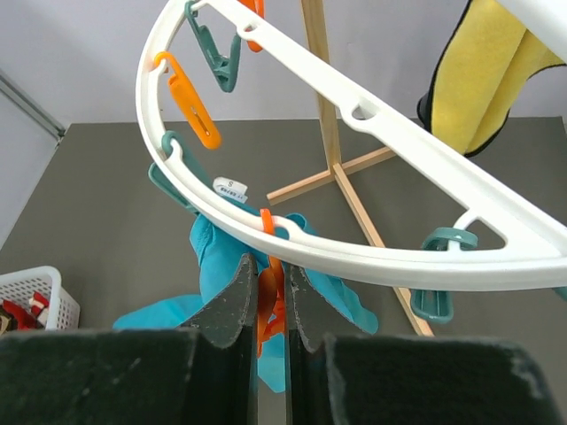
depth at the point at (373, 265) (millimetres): 121
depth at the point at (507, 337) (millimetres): 482
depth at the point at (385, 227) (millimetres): 592
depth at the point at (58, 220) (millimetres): 746
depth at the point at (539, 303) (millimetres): 495
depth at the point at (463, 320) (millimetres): 503
